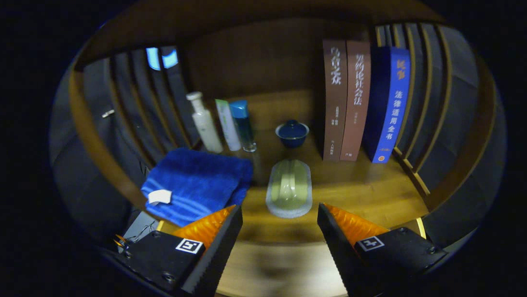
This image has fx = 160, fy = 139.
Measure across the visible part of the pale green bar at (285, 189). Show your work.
Physical size ≈ 7.1 cm
Edges: (267, 189), (312, 189)
Apparent size = 312 - 267 = 45 px
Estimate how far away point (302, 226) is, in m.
0.207
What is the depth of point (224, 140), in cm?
42.6
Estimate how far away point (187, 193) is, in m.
0.204
